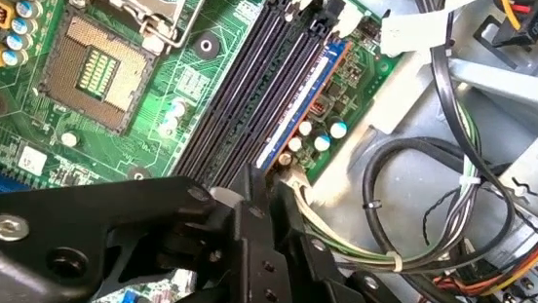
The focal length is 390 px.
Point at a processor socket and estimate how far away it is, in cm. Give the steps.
Position in the image: (96, 71)
Edge pixels: (76, 110), (114, 34)
Apparent size = sqrt((114 - 76)^2 + (110 - 34)^2) = 85 px
Physical size ≈ 4.0 cm
Depth = focal length * physical size / apparent size = 390 * 4.0 / 85 = 18.4 cm
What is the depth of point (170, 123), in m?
0.182
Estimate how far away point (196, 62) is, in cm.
17.7
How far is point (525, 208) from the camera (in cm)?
16.8
